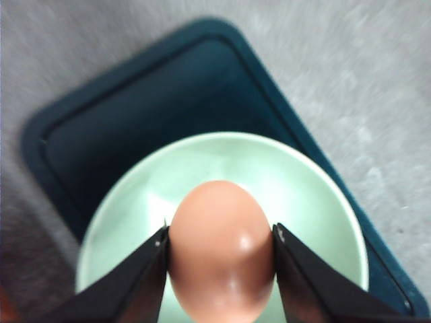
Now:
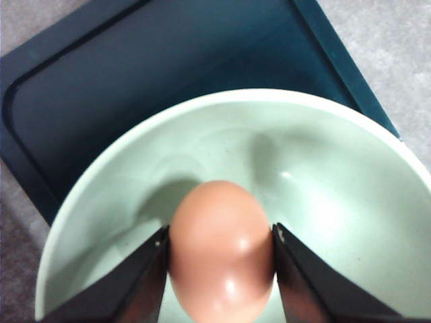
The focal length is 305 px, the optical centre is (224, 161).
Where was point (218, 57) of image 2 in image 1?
[199, 108]
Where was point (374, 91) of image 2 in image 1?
[311, 131]
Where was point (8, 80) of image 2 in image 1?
[45, 125]
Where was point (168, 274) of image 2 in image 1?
on the gripper
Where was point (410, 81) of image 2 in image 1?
[336, 124]
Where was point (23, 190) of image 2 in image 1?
[51, 206]
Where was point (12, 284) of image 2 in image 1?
[38, 283]
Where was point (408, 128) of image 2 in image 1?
[337, 156]
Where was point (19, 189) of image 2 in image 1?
[48, 206]
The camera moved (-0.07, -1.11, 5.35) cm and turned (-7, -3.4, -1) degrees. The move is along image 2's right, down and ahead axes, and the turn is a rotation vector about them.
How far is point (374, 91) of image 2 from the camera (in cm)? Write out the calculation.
Same point in image 1: (311, 131)
Lens distortion: small
Corrected for the turn = (311, 131) rotated by (7, 3.4, 1) degrees = (334, 94)
Disparity in x = 334 - 374 = -40 px
Pixels from centre = 334 - 224 = 110 px
Depth = (focal length * move right - pixels from centre * move ahead) / disparity = (305 * (-0.07) - 110 * 5.35) / (-40) = (-21.35 - 588.5) / (-40) = -609.85 / (-40) = 15.2 cm
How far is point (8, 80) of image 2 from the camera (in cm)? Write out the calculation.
Same point in image 1: (45, 125)
Lens distortion: small
Corrected for the turn = (45, 125) rotated by (7, 3.4, 1) degrees = (66, 85)
Disparity in x = 66 - 8 = 58 px
Pixels from centre = 66 - 224 = -158 px
Depth = (focal length * move right - pixels from centre * move ahead) / disparity = (305 * (-0.07) - (-158) * 5.35) / 58 = (-21.35 - (-845.3)) / 58 = 823.95 / 58 = 14.2 cm
